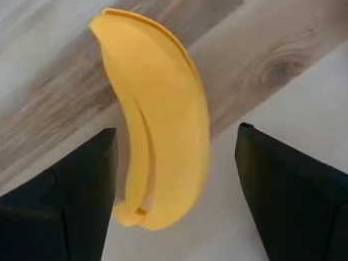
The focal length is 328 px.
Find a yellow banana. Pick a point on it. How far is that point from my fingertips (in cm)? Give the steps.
Where the fingertips would meet: pixel (174, 140), depth ≈ 11.0 cm
Yellow banana: pixel (156, 131), depth ≈ 12.4 cm
Forward = object depth − fingertip depth = 12.4 − 11.0 = 1.4 cm
Right of the fingertips ≈ -0.5 cm
Down from the fingertips ≈ -0.1 cm
Distance = √(forward² + right² + down²) = √(1.4² + (-0.5)² + (-0.1)²) = 1.5 cm
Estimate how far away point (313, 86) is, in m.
0.15
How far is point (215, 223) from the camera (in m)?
0.17
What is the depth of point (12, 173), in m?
0.15
